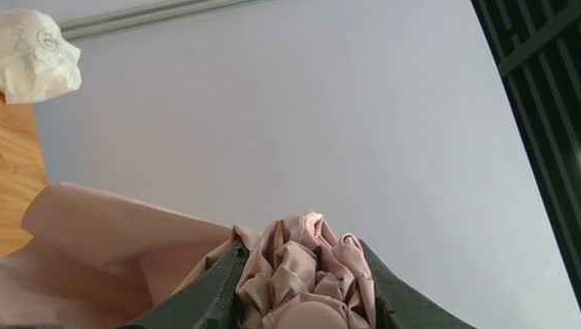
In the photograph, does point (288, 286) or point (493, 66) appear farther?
point (493, 66)

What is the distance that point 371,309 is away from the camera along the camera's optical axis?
0.093m

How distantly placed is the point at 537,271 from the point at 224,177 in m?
0.645

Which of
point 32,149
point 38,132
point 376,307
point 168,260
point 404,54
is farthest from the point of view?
point 404,54

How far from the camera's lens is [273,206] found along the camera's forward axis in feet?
2.789

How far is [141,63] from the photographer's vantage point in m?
0.900

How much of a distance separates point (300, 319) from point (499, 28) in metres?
2.955

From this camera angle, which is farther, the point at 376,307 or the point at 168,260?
the point at 168,260

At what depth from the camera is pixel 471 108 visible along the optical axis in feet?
3.004

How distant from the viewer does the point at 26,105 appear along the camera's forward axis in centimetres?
78.8

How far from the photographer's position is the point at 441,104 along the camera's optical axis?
2.995 feet

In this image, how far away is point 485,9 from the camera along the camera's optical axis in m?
2.693

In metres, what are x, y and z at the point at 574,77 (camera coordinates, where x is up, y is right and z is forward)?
(0.439, 1.427, 2.182)

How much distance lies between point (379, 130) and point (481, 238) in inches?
11.62

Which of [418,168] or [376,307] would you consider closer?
[376,307]

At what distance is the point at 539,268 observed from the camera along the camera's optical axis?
2.770 feet

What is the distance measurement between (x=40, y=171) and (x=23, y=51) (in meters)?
0.210

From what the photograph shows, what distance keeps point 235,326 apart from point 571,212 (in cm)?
272.4

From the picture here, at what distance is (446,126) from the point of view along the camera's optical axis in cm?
90.3

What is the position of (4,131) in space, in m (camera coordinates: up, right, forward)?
(0.050, -0.437, 0.689)

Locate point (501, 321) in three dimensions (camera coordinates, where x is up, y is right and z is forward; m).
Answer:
(-0.302, 0.408, 0.816)

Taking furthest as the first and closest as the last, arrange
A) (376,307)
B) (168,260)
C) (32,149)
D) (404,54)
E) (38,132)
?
1. (404,54)
2. (38,132)
3. (32,149)
4. (168,260)
5. (376,307)

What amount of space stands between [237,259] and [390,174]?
0.783 metres
